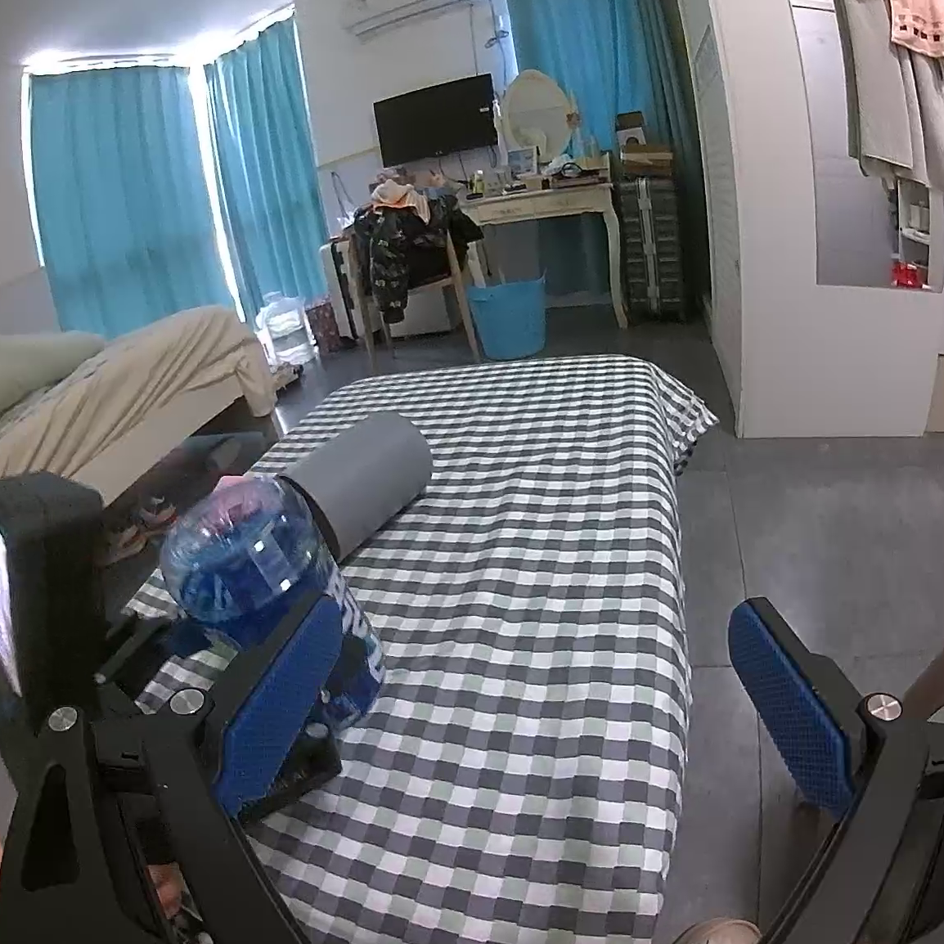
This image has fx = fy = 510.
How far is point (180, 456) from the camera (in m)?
1.760
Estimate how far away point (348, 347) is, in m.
2.783
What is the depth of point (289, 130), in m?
2.558
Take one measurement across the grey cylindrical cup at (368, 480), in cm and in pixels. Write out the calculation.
True size: about 6.7 cm
Edge pixels: (337, 435), (394, 517)
Size in the image = sqrt((394 - 337)^2 + (517 - 435)^2) = 100 px
